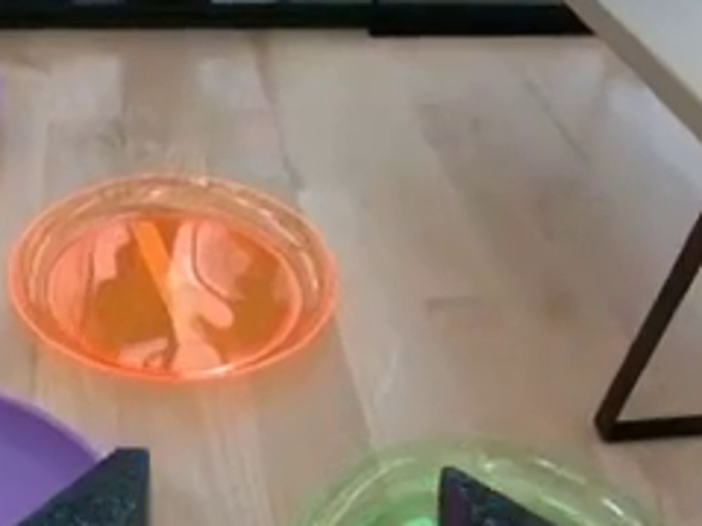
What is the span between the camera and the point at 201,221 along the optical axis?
49.4cm

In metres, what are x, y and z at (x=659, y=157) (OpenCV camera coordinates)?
(0.182, -0.062, 0.618)

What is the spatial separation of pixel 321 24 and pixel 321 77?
2.87 inches

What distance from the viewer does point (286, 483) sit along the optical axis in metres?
0.370

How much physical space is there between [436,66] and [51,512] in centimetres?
62.4

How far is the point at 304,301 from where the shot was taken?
457 millimetres

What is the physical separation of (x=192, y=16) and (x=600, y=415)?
411 mm

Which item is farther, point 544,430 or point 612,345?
point 612,345

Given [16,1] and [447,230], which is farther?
[16,1]

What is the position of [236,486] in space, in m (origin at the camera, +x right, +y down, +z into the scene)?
(-0.045, 0.087, 0.365)

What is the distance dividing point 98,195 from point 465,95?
0.876ft

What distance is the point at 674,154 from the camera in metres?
0.623

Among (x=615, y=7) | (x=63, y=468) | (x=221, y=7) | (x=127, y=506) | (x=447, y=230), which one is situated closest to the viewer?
(x=127, y=506)

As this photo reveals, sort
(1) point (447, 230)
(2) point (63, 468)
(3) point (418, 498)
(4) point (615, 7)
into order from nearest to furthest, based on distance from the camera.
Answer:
1. (2) point (63, 468)
2. (3) point (418, 498)
3. (4) point (615, 7)
4. (1) point (447, 230)

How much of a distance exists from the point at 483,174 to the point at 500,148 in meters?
0.035

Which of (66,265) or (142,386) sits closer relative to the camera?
(142,386)

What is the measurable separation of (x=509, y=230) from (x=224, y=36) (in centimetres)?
26.6

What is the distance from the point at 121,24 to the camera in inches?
26.18

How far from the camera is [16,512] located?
327 millimetres

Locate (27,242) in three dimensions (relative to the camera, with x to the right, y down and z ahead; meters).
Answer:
(-0.161, -0.011, 0.459)

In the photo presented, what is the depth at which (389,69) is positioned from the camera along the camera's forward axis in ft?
2.195

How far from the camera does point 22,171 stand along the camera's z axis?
51.2cm

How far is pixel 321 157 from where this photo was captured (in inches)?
22.25
